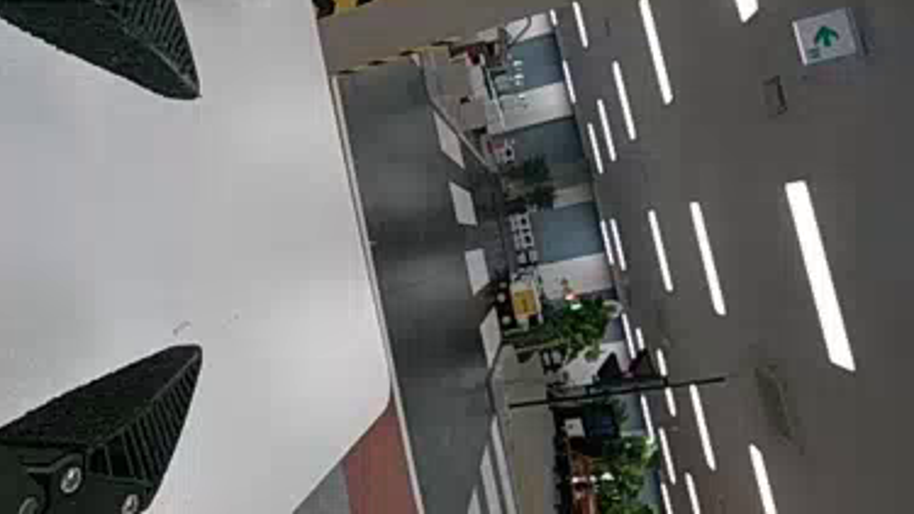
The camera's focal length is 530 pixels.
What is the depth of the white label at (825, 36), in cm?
271.2
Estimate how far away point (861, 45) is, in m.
2.571
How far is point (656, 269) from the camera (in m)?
8.930
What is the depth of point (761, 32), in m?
3.580
